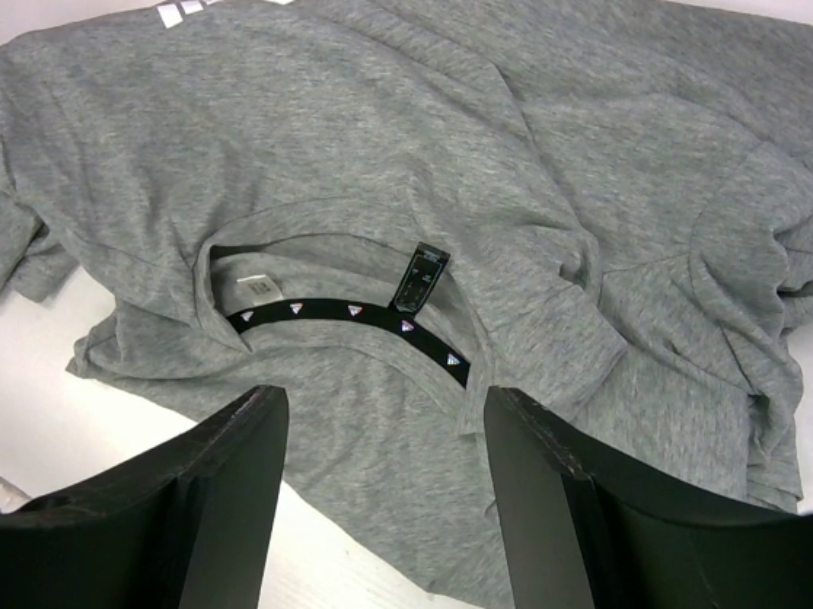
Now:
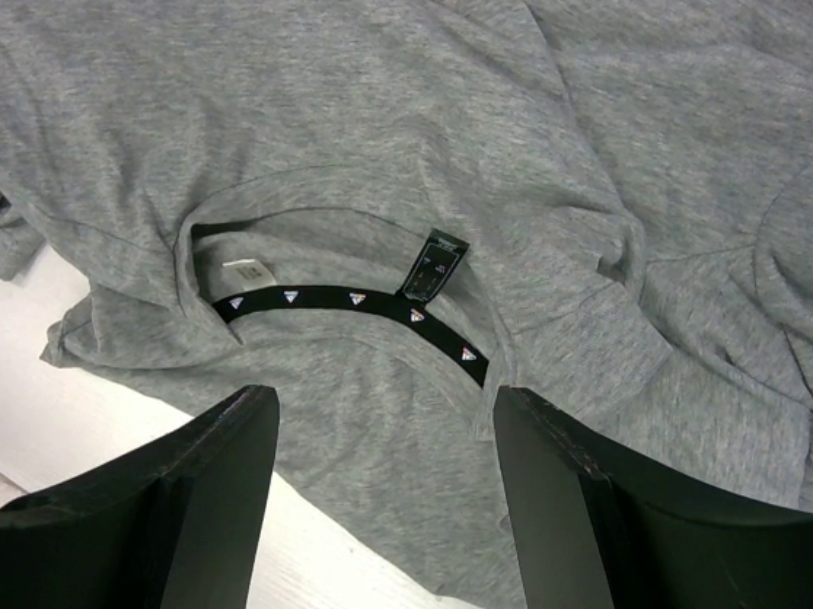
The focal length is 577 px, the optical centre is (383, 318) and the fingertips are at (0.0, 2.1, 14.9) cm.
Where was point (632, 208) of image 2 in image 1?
[589, 228]
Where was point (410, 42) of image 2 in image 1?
[399, 93]
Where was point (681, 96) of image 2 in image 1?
[622, 135]
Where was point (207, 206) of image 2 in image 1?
[224, 231]
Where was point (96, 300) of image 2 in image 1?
[121, 315]
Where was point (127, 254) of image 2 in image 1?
[151, 274]
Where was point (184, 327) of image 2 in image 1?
[198, 340]
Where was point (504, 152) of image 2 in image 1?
[479, 181]
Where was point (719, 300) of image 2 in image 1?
[665, 303]
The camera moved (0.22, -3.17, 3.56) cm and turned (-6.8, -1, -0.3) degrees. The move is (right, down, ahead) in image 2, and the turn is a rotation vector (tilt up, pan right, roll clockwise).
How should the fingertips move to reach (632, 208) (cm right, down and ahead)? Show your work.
In image 1: (589, 228)
Lens distortion: small
Without the rotation = (589, 228) rotated by (6.8, 1, 0.3) degrees = (607, 157)
Parallax in y = 157 - 208 = -51 px
Pixels from centre = 157 - 318 = -161 px
Depth = (focal length * move down - pixels from centre * move ahead) / parallax = (577 * (-3.17) - (-161) * 3.56) / (-51) = (-1829.09 - (-573.16)) / (-51) = -1255.93 / (-51) = 24.6 cm
Right of the camera = (x - centre x) * depth / focal length = (632 - 383) * 24.6 / 577 = 10.6 cm
Down from the camera = (y - centre y) * depth / focal length = (208 - 318) * 24.6 / 577 = -4.7 cm
From the fingertips = (right, down, depth) - fingertips = (10.6, -4.7, 24.6) - (0.0, 2.1, 14.9) = (10.6, -6.8, 9.7) cm
Would closing now pinch that exact spot? no
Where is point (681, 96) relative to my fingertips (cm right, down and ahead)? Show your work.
In image 1: (622, 135)
Lens distortion: small
Without the rotation = (622, 135) rotated by (6.8, 1, 0.3) degrees = (647, 56)
Parallax in y = 56 - 96 = -40 px
Pixels from centre = 56 - 318 = -262 px
Depth = (focal length * move down - pixels from centre * move ahead) / parallax = (577 * (-3.17) - (-262) * 3.56) / (-40) = (-1829.09 - (-932.72)) / (-40) = -896.37 / (-40) = 22.4 cm
Right of the camera ~ 11.7 cm
Down from the camera ~ -8.7 cm
From the fingertips = (right, down, depth) - fingertips = (11.7, -8.7, 22.4) - (0.0, 2.1, 14.9) = (11.7, -10.8, 7.5) cm
Would closing now pinch that exact spot? no
